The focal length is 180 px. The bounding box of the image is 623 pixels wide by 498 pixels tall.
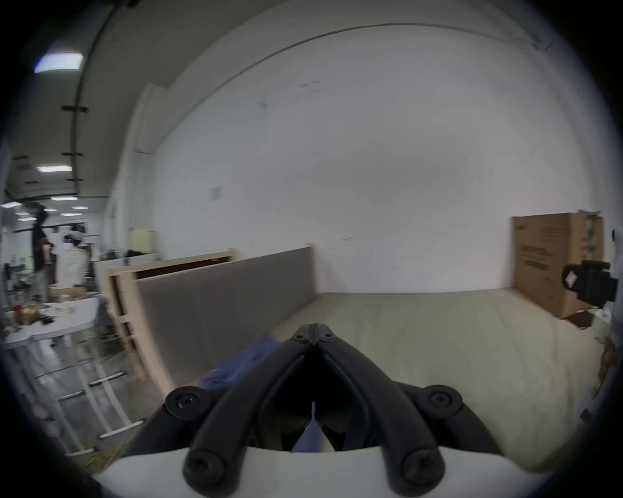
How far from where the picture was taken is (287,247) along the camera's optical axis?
1472 millimetres

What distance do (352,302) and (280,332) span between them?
50.1cm

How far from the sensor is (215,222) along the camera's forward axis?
1.785 m

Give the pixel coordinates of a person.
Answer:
[68,263]

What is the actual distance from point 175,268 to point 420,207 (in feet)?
5.933

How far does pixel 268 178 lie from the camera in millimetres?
1479

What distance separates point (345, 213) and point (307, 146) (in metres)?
0.626

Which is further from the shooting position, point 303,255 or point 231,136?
point 231,136

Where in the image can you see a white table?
[77,315]

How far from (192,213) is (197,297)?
1912 millimetres

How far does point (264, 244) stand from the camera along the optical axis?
155.6 centimetres

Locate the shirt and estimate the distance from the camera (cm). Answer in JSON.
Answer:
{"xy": [242, 363], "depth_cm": 52.4}

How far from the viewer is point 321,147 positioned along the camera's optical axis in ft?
4.177

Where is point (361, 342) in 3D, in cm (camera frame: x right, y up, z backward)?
(19.6, -36.1, -64.6)

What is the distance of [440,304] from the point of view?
0.842 meters

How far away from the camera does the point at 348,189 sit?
4.042 feet

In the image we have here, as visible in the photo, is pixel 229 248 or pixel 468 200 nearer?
pixel 468 200

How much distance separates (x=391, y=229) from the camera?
3.761ft

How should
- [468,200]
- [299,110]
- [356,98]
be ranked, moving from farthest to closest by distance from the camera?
[299,110]
[356,98]
[468,200]

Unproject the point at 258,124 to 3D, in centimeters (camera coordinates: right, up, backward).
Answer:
(-51.9, 121.8, -147.6)
